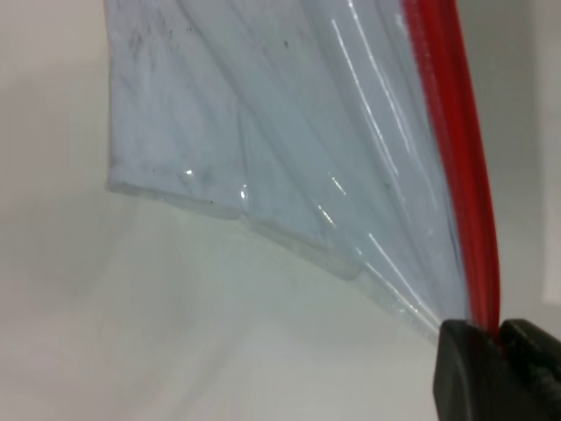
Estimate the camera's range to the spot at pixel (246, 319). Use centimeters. about 23.1 cm
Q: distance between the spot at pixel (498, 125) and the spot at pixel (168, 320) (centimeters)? about 16.3 cm
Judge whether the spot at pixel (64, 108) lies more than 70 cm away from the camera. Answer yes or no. no
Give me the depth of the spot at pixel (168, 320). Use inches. about 9.8 in
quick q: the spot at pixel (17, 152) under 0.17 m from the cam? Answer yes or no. no
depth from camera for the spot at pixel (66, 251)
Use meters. about 0.283 m
